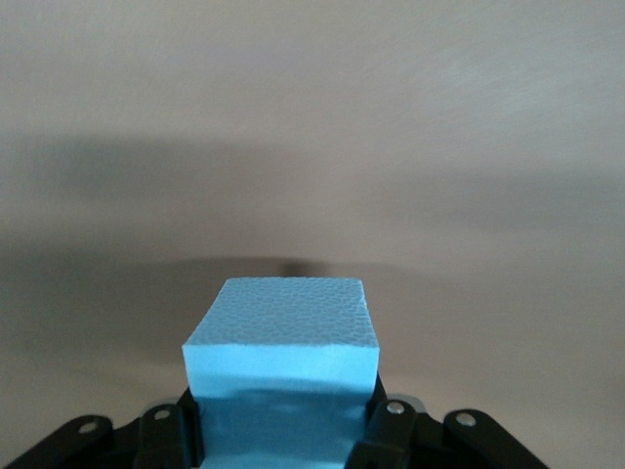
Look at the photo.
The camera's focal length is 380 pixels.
Where along the depth axis is the blue block located at (280, 364), counting from the camera, in millimeters?
116 millimetres
I want to know how far point (409, 385) is from the camera. In millimeters, please.
228 millimetres
Need depth of point (238, 185) from the camera. In millimeters, please.
195 millimetres
